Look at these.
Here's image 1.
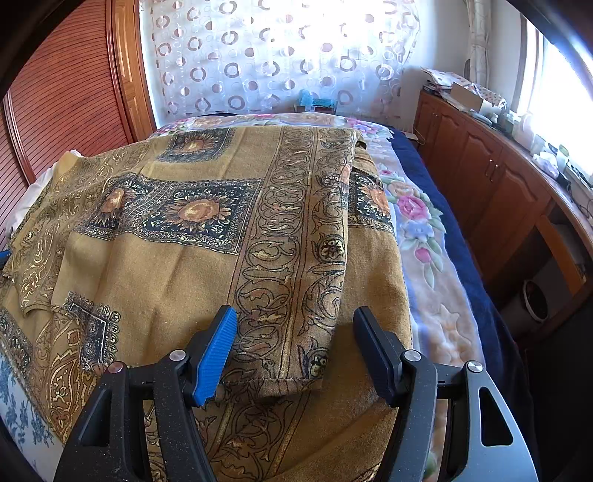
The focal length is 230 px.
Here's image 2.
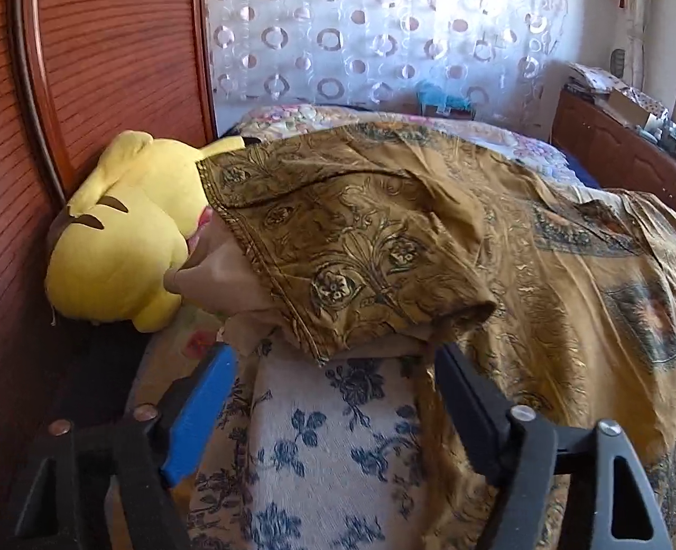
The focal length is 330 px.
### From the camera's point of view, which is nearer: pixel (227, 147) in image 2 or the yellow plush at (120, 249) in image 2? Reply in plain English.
The yellow plush at (120, 249) in image 2 is the nearer one.

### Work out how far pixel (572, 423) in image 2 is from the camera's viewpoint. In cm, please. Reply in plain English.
The camera is 12.2 cm from pixel (572, 423) in image 2.

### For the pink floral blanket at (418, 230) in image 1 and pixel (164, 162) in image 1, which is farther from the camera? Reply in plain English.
The more distant is the pink floral blanket at (418, 230) in image 1.

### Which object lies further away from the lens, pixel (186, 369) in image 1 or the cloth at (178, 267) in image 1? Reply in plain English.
The cloth at (178, 267) in image 1 is more distant.

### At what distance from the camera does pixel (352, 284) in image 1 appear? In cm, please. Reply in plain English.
That's 13.3 cm.

